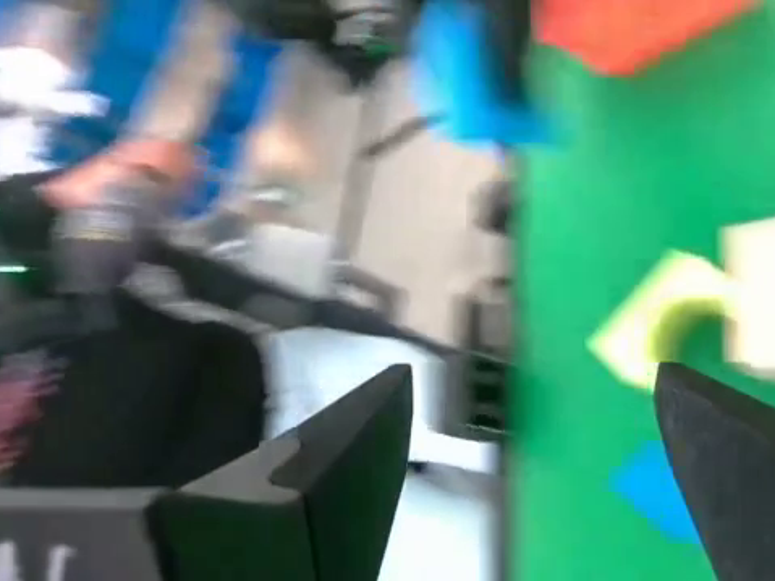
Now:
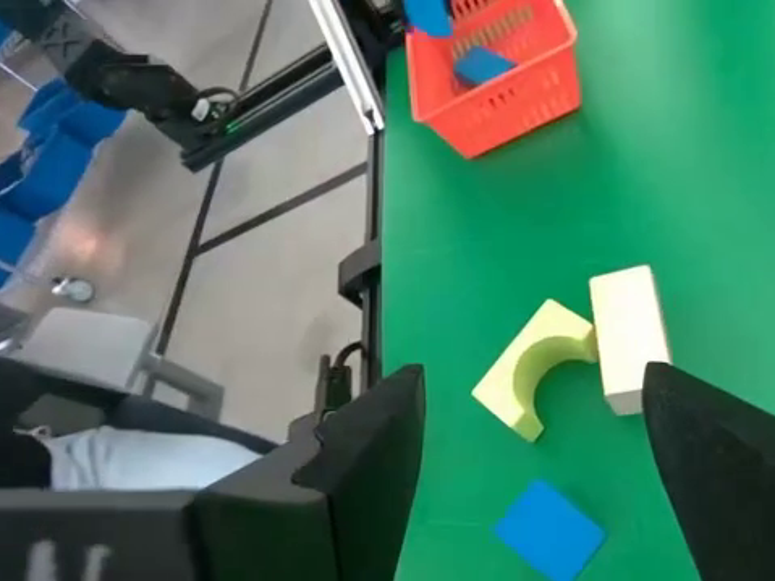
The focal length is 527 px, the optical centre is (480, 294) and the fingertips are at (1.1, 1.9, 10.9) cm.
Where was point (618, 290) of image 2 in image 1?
[768, 246]
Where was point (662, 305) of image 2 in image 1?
out of view
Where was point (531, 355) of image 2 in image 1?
[663, 312]
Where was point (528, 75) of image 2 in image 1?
out of view
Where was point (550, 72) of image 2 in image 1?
out of view
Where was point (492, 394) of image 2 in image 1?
[621, 346]
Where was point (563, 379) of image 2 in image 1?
[715, 332]
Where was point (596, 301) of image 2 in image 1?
[741, 259]
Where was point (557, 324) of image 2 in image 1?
[694, 280]
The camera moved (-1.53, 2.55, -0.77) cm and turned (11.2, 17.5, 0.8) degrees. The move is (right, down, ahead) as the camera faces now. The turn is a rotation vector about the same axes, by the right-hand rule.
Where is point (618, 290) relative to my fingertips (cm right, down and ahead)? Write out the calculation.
Same point in image 1: (768, 246)
Lens distortion: small
Without the rotation = (768, 246) rotated by (-11.2, -17.5, -0.8) degrees = (584, 347)
Parallax in y = 347 - 290 = 57 px
Pixels from centre = 347 - 294 = 53 px
Depth = (focal length * move down - pixels from centre * move ahead) / parallax = (527 * 2.55 - 53 * (-0.77)) / 57 = (1343.85 - (-40.81)) / 57 = 1384.66 / 57 = 24.3 cm
Right of the camera = (x - centre x) * depth / focal length = (618 - 480) * 24.3 / 527 = 6.4 cm
Down from the camera = (y - centre y) * depth / focal length = (290 - 294) * 24.3 / 527 = -0.2 cm
From the fingertips = (right, down, depth) - fingertips = (6.4, -0.2, 24.3) - (1.1, 1.9, 10.9) = (5.3, -2.1, 13.4) cm
Between the fingers? no
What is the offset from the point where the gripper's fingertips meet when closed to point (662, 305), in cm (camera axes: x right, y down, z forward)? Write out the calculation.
Same point in image 1: out of view, so can't triangulate
Depth by eye ≈ 25.7 cm
Right of the camera = (x - centre x) * depth / focal length = (662 - 480) * 25.7 / 527 = 8.9 cm
Down from the camera = (y - centre y) * depth / focal length = (305 - 294) * 25.7 / 527 = 0.5 cm
From the fingertips = (right, down, depth) - fingertips = (8.9, 0.5, 25.7) - (1.1, 1.9, 10.9) = (7.8, -1.4, 14.8) cm
Between the fingers? no
